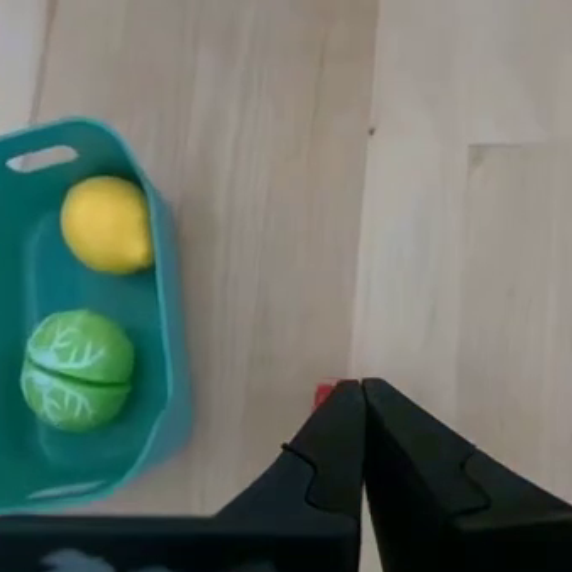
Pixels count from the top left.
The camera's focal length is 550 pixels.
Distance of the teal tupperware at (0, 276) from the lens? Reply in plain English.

The teal tupperware at (0, 276) sits about 10.7 in away.

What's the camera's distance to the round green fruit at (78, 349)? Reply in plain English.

Looks like 9.0 in.

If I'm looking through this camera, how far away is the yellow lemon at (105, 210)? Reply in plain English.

Maybe 9.4 in.

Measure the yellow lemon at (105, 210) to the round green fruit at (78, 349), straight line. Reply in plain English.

They're about 2.4 in apart.

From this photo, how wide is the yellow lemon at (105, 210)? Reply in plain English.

I'd say 1.5 in.

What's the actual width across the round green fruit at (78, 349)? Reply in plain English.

About 1.7 in.

